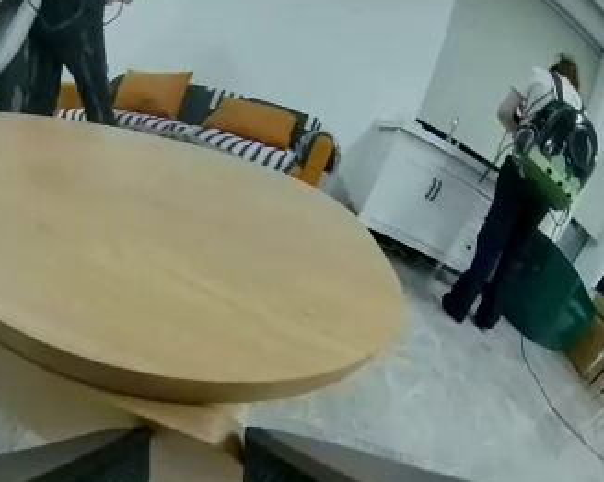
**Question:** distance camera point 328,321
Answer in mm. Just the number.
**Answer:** 148

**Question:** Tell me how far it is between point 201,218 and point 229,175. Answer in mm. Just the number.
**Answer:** 168

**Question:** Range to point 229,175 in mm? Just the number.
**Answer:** 355

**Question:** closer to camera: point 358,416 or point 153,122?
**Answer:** point 358,416

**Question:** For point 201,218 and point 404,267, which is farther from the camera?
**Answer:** point 404,267

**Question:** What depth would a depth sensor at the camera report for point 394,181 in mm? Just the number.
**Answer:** 1669

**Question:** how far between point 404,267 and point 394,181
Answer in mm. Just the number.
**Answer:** 570

